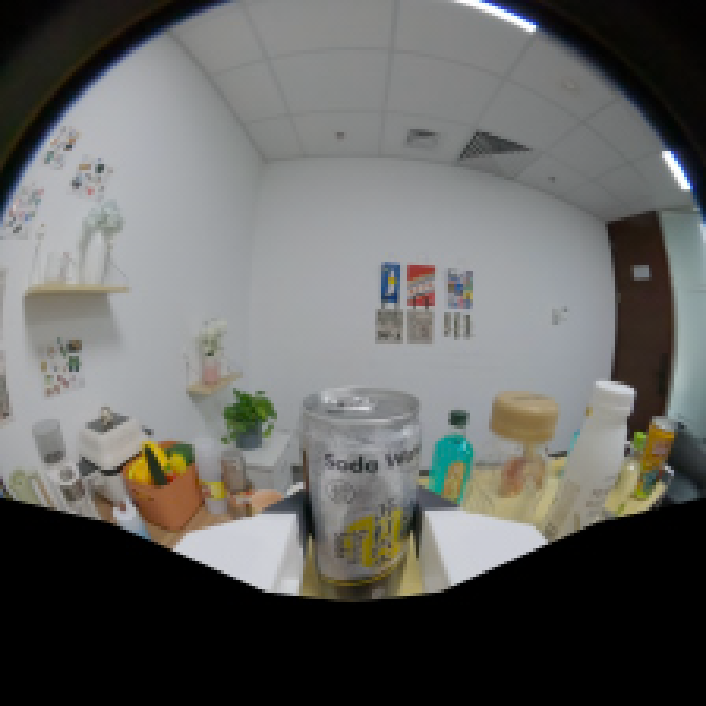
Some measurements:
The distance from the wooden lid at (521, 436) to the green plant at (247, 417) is 131 centimetres.
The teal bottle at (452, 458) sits 22 centimetres from the camera.
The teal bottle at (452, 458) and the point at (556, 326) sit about 235 centimetres from each other.
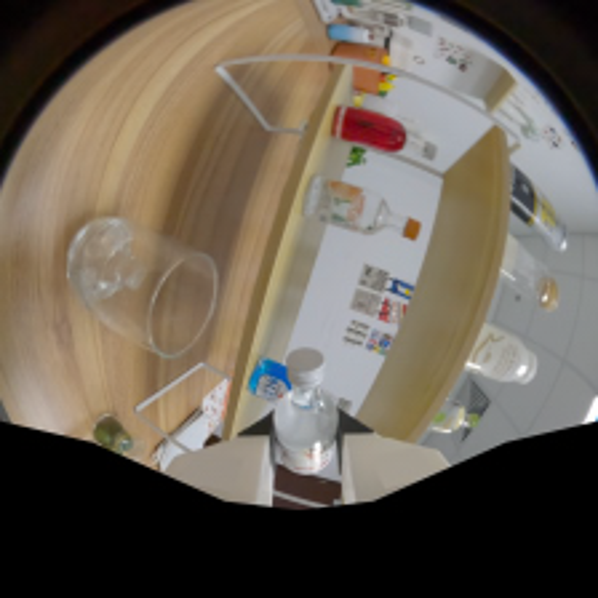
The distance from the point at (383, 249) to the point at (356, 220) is 184 centimetres.
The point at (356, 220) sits 17 centimetres from the camera.
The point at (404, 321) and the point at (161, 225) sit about 35 centimetres from each other.
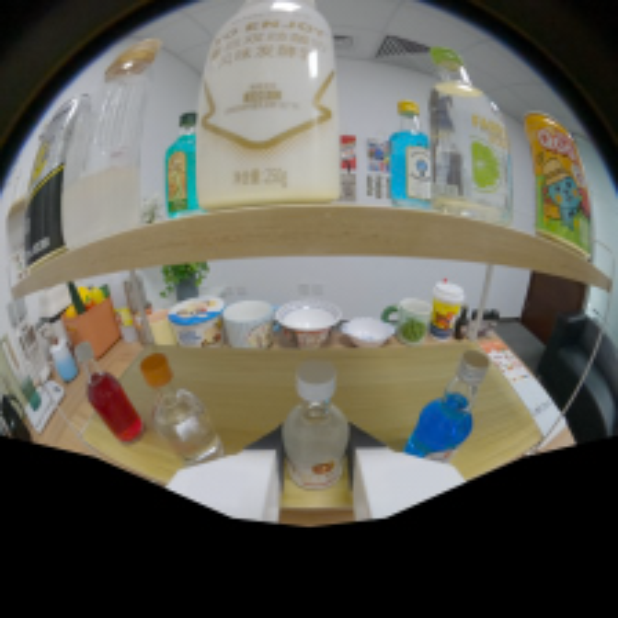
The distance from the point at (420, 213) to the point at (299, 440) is 11 centimetres.
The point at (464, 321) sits 56 centimetres from the camera.
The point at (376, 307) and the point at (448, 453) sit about 201 centimetres from each other.
